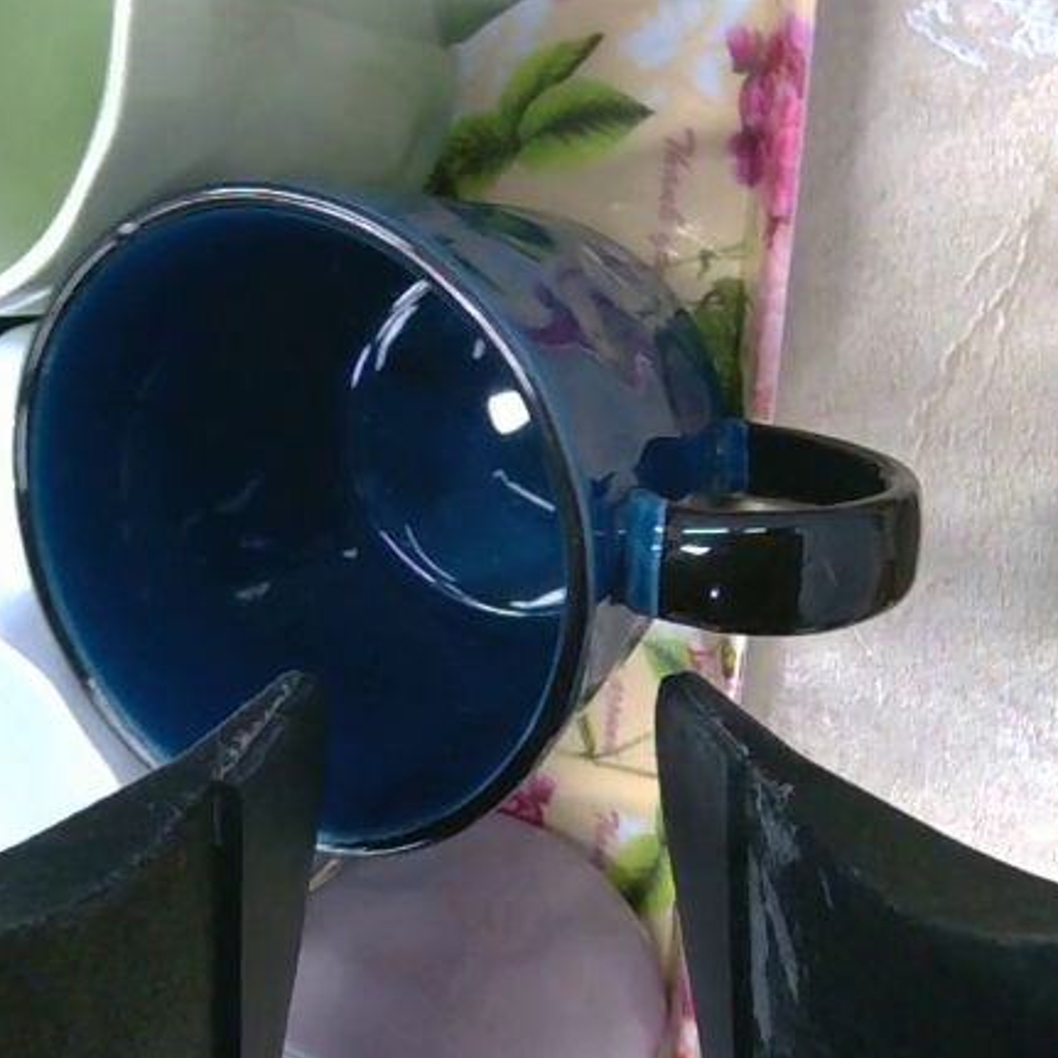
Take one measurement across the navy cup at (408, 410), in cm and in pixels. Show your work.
Actual size ~ 6.9 cm
Opposite edges: (295, 190), (568, 718)
Apparent size = sqrt((568 - 295)**2 + (718 - 190)**2) = 594 px
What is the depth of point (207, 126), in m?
0.139
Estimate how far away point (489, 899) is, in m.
0.208
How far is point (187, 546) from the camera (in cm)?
17.5
